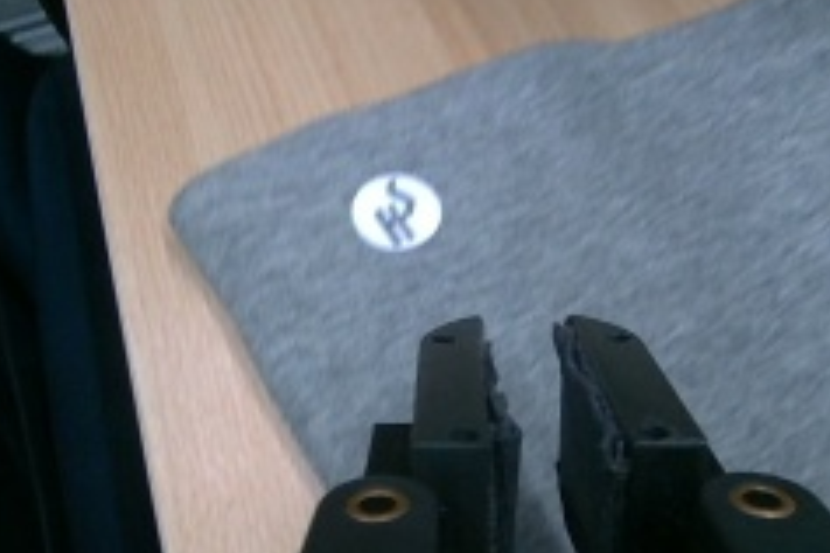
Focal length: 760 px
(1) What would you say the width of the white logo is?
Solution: approx. 2.4 cm
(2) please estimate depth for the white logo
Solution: approx. 20.4 cm
